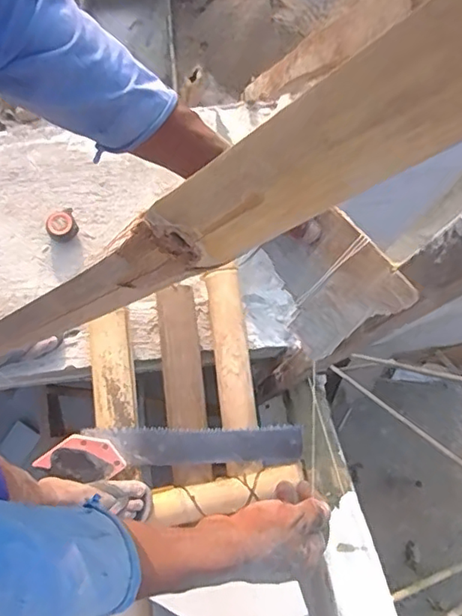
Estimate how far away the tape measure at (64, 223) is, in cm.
130.6
